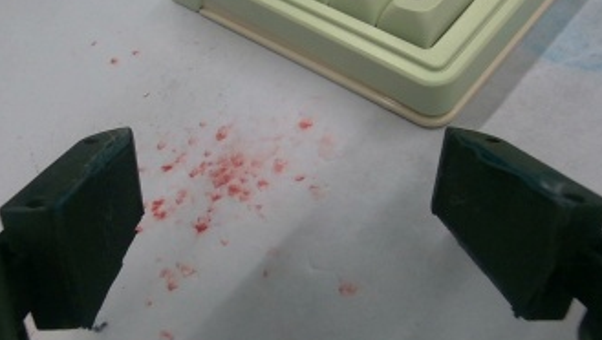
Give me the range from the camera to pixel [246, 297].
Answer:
About 117 mm.
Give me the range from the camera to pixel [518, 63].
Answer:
About 130 mm.
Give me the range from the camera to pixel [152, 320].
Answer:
About 121 mm.
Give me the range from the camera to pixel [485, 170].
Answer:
About 86 mm.
